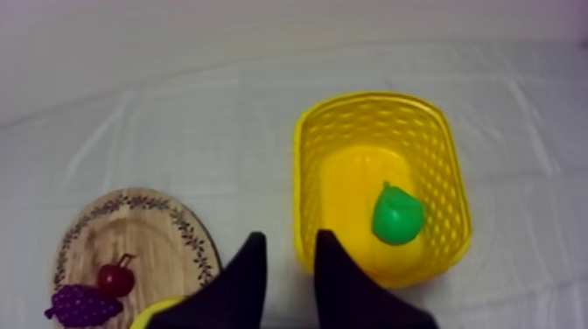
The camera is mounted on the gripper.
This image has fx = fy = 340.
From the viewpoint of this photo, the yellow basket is three hundred eighty-four millimetres away.
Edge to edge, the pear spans sixty-five millimetres.
